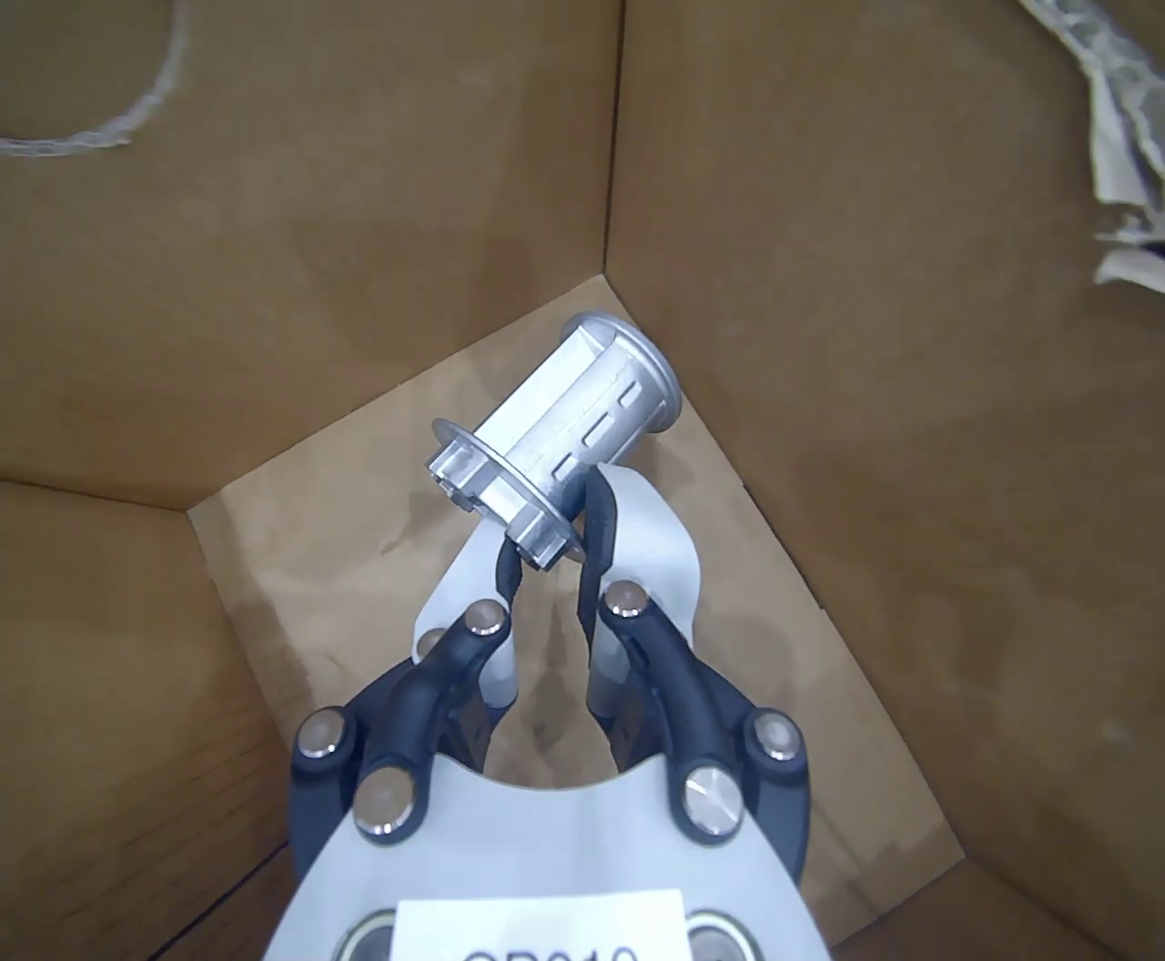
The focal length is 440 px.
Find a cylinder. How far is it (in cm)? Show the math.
Pixel: (608, 385)
Edges: (485, 515), (636, 329)
Span in the image = √((636 - 485)² + (515 - 329)²) = 240 px
Physical span ≈ 6.5 cm
Depth = focal length · physical span / span in the image = 440 · 6.5 / 240 = 11.9 cm
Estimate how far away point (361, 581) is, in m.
0.180
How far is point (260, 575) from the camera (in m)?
0.180
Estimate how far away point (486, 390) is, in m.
0.188
